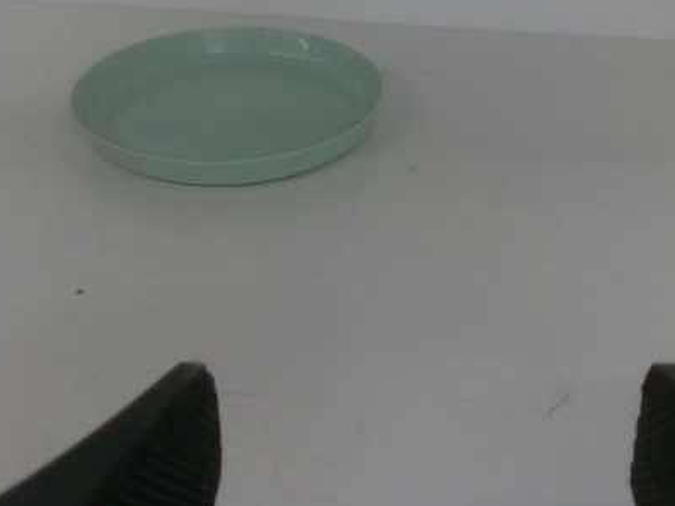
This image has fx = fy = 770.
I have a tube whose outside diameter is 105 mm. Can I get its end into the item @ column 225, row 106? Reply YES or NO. YES
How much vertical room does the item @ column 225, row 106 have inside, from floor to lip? 18 mm
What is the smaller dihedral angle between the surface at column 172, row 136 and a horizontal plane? 0°
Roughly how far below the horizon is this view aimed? 39°
